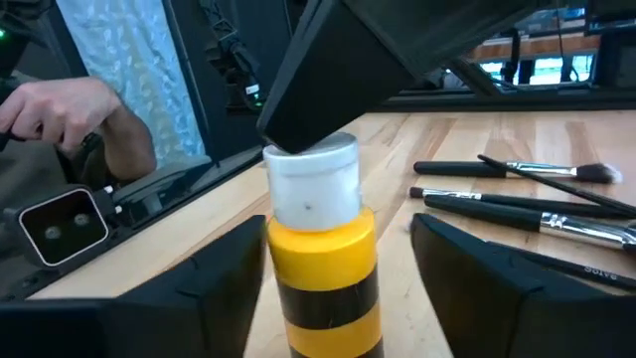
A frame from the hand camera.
the white cap located at (314,175) left or right of hand: left
distance from fingertips to the yellow paint bottle located at (321,240): 2.7 centimeters
